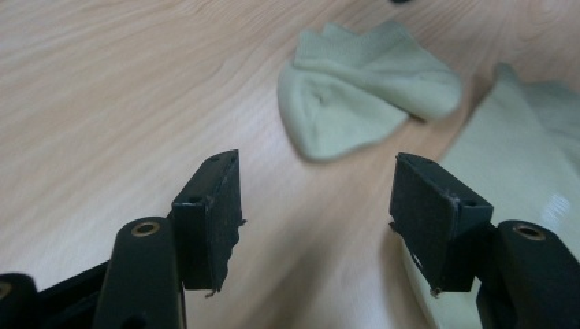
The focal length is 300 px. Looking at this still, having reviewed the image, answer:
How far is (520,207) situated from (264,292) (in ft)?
0.45

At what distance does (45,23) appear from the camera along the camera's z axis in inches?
7.24

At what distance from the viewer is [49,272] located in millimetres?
119

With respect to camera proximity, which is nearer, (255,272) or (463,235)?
(463,235)

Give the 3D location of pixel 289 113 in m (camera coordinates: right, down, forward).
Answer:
(-0.001, -0.029, 0.169)

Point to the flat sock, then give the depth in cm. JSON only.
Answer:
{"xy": [505, 158], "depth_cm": 16.7}

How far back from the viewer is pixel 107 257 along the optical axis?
123mm

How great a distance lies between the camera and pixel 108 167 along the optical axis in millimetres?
142

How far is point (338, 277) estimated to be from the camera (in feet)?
0.42

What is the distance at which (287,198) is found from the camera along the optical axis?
14.5cm

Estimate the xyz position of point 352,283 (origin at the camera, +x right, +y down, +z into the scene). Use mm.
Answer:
(27, 51, 129)

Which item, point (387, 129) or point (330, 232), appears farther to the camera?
point (387, 129)

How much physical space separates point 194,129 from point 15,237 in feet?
0.29

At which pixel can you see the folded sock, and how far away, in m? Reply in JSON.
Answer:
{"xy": [363, 96], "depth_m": 0.181}

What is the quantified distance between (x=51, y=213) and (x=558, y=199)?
24.9 centimetres

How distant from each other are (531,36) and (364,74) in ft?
0.52

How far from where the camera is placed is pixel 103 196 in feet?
0.45

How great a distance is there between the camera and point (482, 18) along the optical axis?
0.23 metres

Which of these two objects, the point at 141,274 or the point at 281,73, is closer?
the point at 141,274
